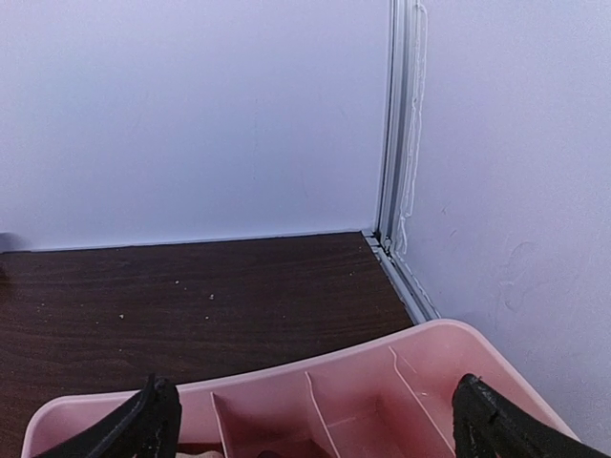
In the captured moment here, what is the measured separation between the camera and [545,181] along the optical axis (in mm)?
213

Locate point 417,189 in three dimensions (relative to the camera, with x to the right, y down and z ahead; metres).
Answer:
(0.149, -0.052, 0.431)

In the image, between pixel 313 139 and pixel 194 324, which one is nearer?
pixel 194 324

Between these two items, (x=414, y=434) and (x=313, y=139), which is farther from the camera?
(x=313, y=139)

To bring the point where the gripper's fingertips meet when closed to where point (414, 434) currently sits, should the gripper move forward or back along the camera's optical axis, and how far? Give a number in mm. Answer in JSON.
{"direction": "forward", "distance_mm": 85}

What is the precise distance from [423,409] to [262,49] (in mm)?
424

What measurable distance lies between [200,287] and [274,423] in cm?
22.1

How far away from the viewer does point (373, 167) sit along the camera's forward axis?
0.477 meters

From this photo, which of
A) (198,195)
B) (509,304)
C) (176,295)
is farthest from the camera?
(198,195)

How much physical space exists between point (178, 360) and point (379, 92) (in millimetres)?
419

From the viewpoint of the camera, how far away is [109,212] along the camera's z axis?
441mm

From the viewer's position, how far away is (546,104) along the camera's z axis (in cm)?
19.7

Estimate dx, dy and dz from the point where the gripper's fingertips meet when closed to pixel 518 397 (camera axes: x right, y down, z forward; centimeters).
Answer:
(13.0, 5.3, 6.3)

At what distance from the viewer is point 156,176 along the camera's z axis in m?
0.431

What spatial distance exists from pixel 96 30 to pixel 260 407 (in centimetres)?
48.8

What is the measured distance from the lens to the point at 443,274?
0.381 metres

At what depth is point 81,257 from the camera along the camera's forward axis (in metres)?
0.423

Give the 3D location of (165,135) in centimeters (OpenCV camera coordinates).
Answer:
(-20.1, -12.7, 40.9)

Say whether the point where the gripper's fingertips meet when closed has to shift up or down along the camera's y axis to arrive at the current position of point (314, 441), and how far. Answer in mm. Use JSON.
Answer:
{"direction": "down", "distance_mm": 102}

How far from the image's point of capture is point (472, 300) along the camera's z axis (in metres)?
0.323

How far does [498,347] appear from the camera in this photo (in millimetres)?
273

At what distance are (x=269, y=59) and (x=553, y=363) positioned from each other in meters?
0.459

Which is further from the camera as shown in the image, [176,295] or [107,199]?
[107,199]

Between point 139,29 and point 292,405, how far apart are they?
0.462 meters

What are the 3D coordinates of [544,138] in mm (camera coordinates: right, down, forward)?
(189, -71, 207)

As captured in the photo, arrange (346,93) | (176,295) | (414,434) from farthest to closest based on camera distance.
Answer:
(346,93), (176,295), (414,434)

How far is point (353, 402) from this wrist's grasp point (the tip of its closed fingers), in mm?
147
